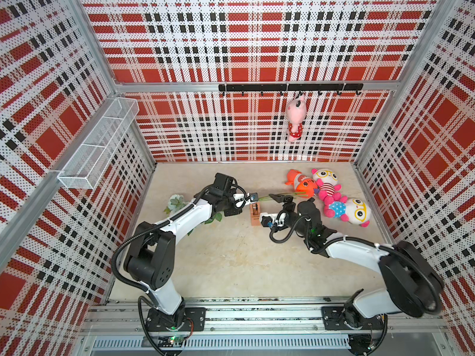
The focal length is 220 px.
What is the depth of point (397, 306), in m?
0.471
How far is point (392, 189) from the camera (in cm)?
100.6
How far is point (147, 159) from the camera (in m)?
1.198
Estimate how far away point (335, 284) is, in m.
0.839
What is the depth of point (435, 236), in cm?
77.4
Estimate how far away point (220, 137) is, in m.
1.165
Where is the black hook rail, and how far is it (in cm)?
(223, 87), 89.6 cm
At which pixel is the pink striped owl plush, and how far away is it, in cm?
(327, 180), 106.3 cm
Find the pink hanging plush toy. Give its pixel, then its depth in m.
(296, 109), 0.915 m
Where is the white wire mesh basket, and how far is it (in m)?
(118, 118), 0.796 m
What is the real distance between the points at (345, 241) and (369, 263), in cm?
8.4
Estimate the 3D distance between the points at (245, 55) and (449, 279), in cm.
106.7
